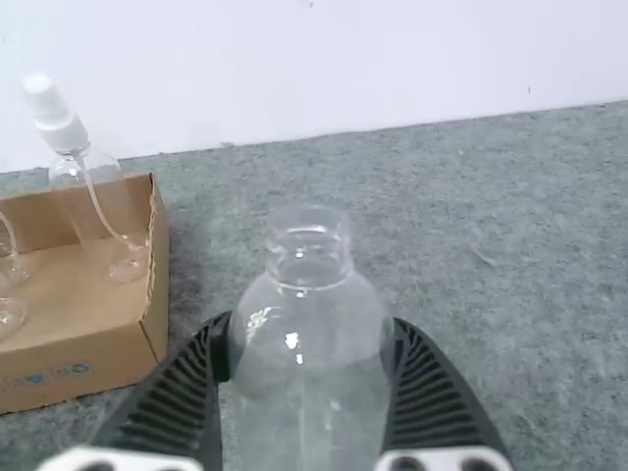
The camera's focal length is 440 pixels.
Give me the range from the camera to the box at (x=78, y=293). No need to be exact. about 14 inches
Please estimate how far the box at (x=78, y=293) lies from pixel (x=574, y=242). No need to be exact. about 17 inches
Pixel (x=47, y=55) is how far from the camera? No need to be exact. about 17 inches
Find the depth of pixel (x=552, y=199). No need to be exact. about 18 inches
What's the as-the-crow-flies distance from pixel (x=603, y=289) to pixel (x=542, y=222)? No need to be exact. about 4 inches
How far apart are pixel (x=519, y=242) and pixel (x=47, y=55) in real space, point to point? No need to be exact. about 19 inches
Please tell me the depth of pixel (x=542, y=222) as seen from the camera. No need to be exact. about 17 inches
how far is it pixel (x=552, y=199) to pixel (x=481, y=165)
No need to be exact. about 3 inches
